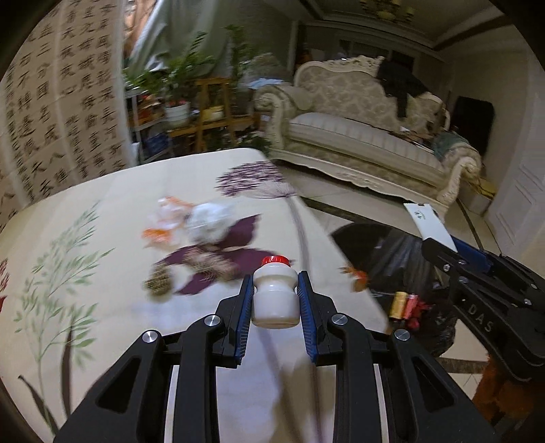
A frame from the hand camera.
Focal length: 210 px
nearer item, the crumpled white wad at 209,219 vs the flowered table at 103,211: the crumpled white wad
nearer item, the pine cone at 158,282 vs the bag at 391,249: the pine cone
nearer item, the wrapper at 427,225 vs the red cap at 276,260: the red cap
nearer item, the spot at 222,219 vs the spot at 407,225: the spot at 222,219
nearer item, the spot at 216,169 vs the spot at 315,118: the spot at 216,169
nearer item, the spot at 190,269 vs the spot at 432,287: the spot at 190,269
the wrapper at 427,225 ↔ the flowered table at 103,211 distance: 0.42 m
